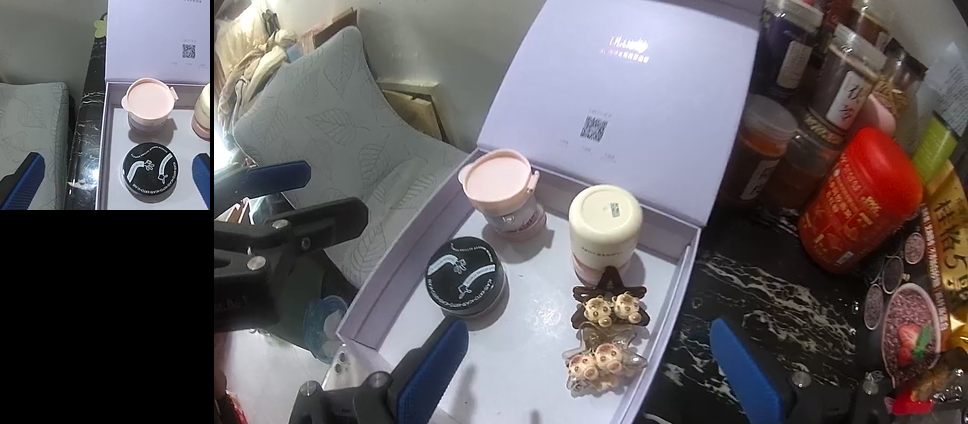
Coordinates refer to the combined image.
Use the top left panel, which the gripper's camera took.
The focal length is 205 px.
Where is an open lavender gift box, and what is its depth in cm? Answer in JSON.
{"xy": [104, 182], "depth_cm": 23.1}
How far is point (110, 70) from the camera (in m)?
0.243
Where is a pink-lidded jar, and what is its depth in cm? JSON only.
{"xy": [148, 105], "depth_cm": 22.4}
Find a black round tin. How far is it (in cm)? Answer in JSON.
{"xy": [150, 172], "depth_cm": 21.6}
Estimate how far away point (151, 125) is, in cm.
23.1
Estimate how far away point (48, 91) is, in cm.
64.5
